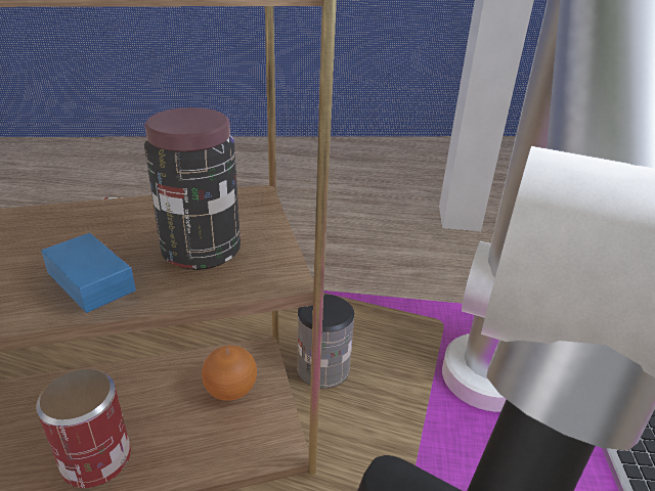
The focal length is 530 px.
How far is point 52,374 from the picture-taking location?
699 millimetres

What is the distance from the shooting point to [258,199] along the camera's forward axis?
60.9cm

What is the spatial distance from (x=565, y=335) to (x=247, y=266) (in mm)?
330

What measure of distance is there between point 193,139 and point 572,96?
10.86 inches

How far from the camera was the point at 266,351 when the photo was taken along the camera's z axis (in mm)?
751

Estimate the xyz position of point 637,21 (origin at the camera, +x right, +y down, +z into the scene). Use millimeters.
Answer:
(158, -114, 270)

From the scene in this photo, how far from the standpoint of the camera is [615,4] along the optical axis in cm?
28.2

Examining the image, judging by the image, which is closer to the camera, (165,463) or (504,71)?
(165,463)

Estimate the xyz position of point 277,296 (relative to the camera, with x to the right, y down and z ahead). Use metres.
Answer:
(-0.043, 0.044, 0.461)

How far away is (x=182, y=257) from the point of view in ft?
1.559

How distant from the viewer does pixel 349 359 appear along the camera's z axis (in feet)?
2.337

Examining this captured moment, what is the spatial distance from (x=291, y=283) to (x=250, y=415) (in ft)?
0.851

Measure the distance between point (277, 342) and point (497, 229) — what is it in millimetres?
364

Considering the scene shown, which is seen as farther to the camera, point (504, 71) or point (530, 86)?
point (504, 71)

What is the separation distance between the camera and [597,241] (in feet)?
0.663

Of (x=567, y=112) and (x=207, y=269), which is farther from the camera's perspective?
(x=207, y=269)

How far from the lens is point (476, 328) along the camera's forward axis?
67.8 centimetres
